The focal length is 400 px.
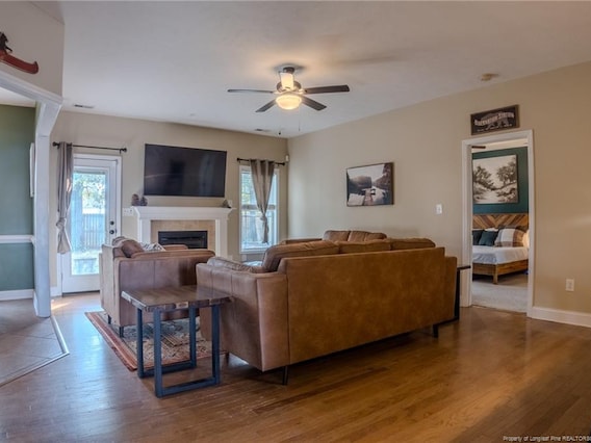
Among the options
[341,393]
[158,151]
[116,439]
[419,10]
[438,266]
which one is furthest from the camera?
[158,151]

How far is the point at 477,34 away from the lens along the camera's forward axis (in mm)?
3508

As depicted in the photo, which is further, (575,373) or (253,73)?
(253,73)

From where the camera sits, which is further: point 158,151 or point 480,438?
point 158,151

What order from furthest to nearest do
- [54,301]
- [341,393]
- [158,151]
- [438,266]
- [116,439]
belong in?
1. [158,151]
2. [54,301]
3. [438,266]
4. [341,393]
5. [116,439]

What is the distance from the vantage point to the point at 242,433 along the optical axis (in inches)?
82.3

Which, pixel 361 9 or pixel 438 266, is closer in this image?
pixel 361 9

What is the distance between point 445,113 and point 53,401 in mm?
5195

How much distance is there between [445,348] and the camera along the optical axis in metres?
3.49

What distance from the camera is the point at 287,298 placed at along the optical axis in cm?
271

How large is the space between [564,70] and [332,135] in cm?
352

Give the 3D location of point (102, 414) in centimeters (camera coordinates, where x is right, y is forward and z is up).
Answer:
(-111, 227, -111)

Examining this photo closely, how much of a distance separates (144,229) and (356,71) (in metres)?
4.08

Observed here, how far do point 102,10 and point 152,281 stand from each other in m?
2.32

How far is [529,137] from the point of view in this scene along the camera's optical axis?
15.1ft

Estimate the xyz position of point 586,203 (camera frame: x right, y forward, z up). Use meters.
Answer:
(2.95, 4.20, 0.19)

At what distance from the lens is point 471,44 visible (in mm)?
3705

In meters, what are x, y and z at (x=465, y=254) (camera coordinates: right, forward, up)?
(2.15, 5.17, -0.41)

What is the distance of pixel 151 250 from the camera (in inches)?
158

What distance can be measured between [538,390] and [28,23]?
14.3ft

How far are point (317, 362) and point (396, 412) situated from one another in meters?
0.93

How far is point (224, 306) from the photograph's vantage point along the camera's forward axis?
3.01 meters

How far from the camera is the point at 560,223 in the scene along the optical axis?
14.4 feet
